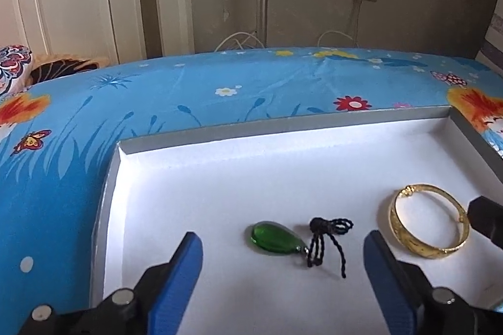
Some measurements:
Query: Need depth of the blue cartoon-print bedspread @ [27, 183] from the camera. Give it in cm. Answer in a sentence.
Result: Relative to the camera, the blue cartoon-print bedspread @ [27, 183] sits at a depth of 19.1 cm.
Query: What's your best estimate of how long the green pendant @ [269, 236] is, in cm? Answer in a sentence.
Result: The overall length of the green pendant @ [269, 236] works out to 3.4 cm.
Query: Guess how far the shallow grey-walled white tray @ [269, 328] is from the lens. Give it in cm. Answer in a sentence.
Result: Seen from the camera, the shallow grey-walled white tray @ [269, 328] lies at a depth of 14.0 cm.
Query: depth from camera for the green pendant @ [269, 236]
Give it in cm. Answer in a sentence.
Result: Relative to the camera, the green pendant @ [269, 236] sits at a depth of 17.4 cm.
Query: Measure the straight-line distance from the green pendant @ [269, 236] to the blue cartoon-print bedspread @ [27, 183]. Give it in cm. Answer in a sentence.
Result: The actual distance between the green pendant @ [269, 236] and the blue cartoon-print bedspread @ [27, 183] is close to 21.5 cm.
